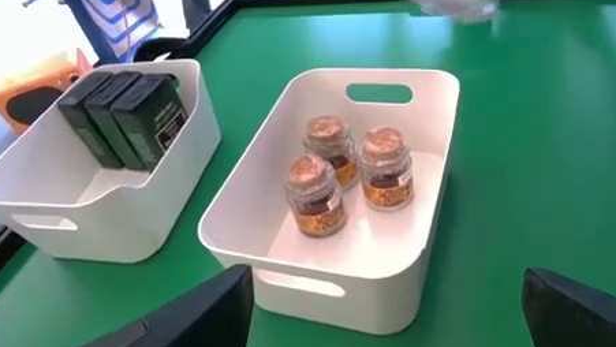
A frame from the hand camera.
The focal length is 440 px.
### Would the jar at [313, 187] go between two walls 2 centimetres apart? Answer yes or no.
no

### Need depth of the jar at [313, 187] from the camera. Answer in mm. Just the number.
319

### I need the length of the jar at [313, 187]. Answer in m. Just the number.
0.065

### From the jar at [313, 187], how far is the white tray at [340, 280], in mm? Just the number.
97

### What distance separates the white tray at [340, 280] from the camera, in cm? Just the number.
24.1

